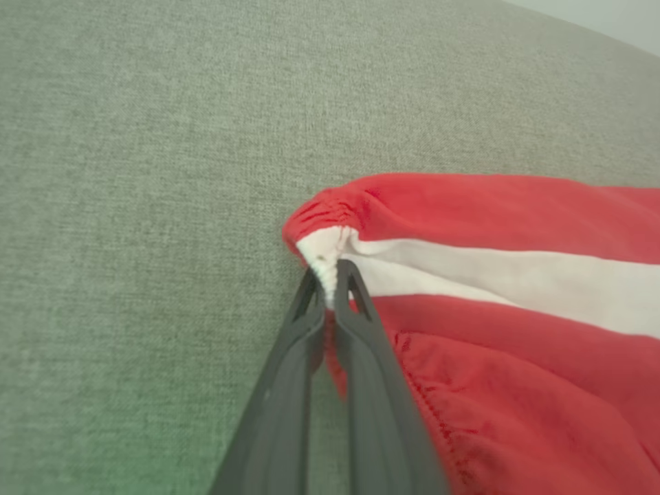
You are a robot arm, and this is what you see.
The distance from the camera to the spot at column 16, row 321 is 8.8 centimeters.
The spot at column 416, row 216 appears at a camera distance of 12.9 centimeters.
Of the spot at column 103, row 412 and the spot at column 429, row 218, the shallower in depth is the spot at column 103, row 412.
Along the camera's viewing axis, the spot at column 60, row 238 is 9.8 centimeters out.
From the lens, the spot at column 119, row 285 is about 9.8 centimeters away.
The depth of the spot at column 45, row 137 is 10.9 centimeters.
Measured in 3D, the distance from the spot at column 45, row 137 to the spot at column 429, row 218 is 13.9 centimeters.
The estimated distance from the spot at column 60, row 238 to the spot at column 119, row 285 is 2.4 centimeters.
